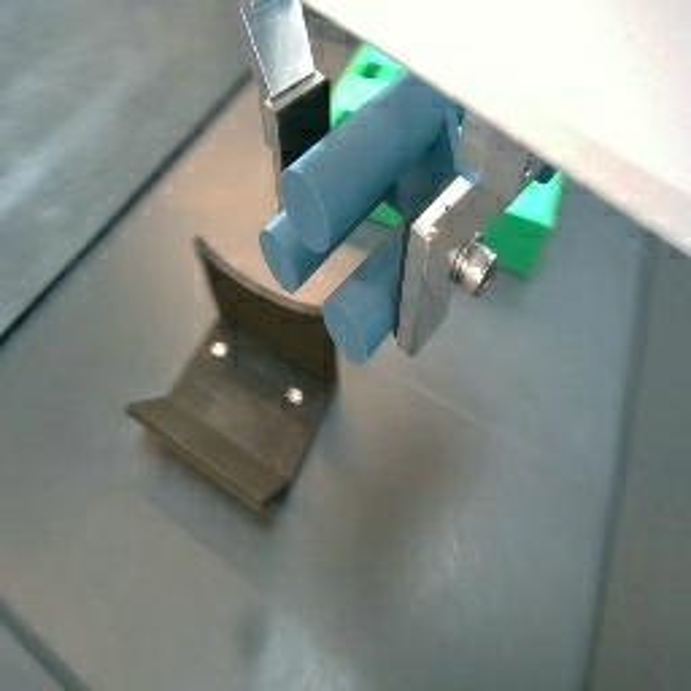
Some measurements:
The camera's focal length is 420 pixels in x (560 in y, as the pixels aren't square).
Query: Camera distance of the surface at (287, 643) in centimeters? Return JSON.
Result: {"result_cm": 26.3}
Query: What is the distance between the camera and the surface at (614, 452) in centimeters? Return JSON.
Result: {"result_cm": 30.8}
Query: the depth at the surface at (41, 211) in centimeters? Return JSON.
Result: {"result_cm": 40.7}
Query: the surface at (282, 349) or the surface at (433, 560) nearer to camera
Return JSON.
Result: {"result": "surface at (433, 560)"}
Query: Quick one: depth of the surface at (460, 441) in centimeters? Return JSON.
Result: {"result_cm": 31.8}
Query: So how far away from us is the surface at (546, 638) in this picture in centimeters? Return JSON.
Result: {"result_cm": 25.6}
Query: How far off is the surface at (614, 452) from the surface at (546, 638) in centimeters? Return JSON.
Result: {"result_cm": 11.9}
